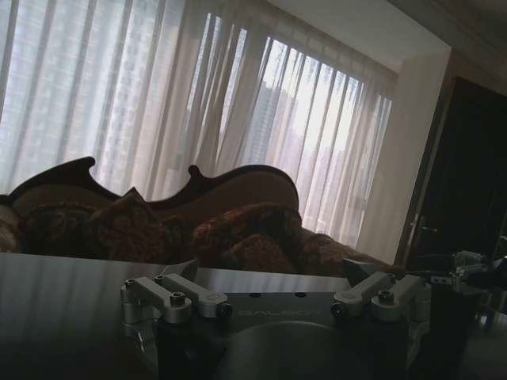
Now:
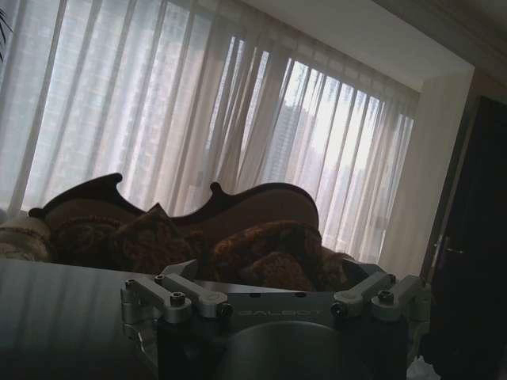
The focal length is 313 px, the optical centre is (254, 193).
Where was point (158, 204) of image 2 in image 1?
[133, 189]
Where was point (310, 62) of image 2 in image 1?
[290, 41]
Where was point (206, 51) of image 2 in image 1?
[181, 28]
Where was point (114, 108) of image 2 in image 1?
[84, 89]
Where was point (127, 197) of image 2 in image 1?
[102, 182]
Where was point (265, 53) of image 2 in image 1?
[243, 31]
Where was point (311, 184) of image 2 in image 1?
[291, 166]
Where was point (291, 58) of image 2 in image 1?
[269, 36]
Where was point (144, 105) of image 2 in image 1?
[118, 86]
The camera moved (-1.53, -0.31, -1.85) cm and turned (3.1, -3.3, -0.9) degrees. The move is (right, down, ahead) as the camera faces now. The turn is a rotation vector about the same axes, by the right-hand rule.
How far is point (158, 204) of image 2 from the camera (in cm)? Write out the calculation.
Same point in image 1: (133, 189)
Lens distortion: small
With the camera's turn undone = (133, 189) rotated by (-3.1, 3.3, 0.9) degrees = (153, 204)
Parallax in x = 153 − 158 = -5 px, too small to triangulate
Depth by eye ≈ 154.6 cm
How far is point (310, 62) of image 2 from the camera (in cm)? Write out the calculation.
Same point in image 1: (290, 41)
Lens distortion: small
With the camera's turn undone = (290, 41) rotated by (-3.1, 3.3, 0.9) degrees = (310, 61)
Parallax in y = 61 − 62 = -1 px, too small to triangulate
Depth by eye ≈ 271.4 cm
